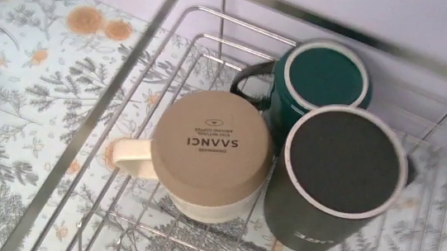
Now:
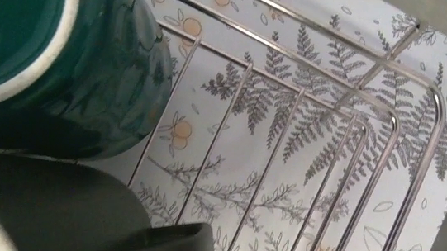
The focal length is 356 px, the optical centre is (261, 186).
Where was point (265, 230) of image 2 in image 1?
out of view
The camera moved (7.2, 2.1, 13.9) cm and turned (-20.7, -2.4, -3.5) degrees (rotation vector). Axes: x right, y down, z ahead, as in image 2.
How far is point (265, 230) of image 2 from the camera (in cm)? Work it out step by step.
Match in image 1: out of view, so can't triangulate
Depth ≈ 21.1 cm
